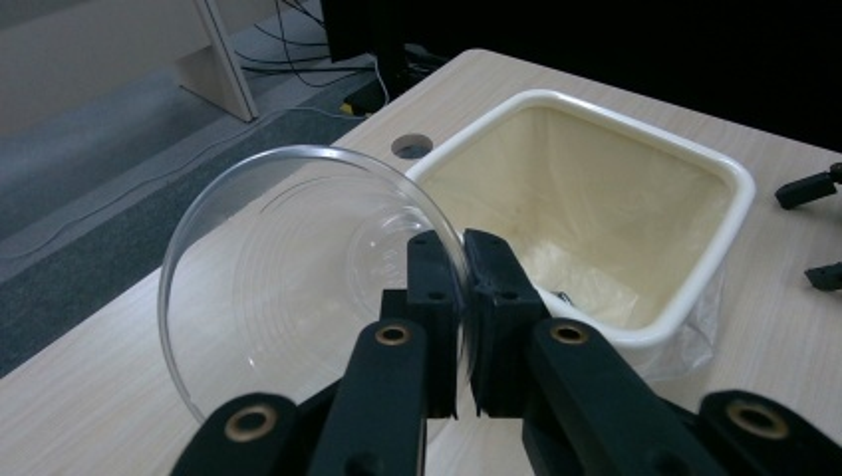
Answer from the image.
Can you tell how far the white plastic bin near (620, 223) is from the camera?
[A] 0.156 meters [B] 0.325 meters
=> B
